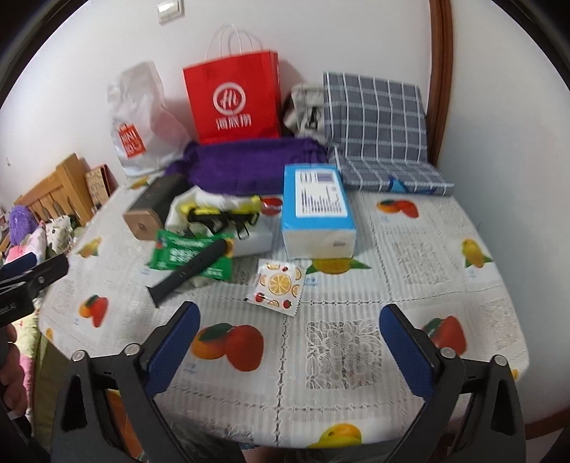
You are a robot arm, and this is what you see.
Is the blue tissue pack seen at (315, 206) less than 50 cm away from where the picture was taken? yes
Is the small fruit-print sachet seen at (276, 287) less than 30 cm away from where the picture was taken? yes
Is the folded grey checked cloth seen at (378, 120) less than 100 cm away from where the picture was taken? yes
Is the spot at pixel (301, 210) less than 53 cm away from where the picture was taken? yes
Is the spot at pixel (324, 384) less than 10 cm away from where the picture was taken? no
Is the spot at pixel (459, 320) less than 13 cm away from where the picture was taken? no
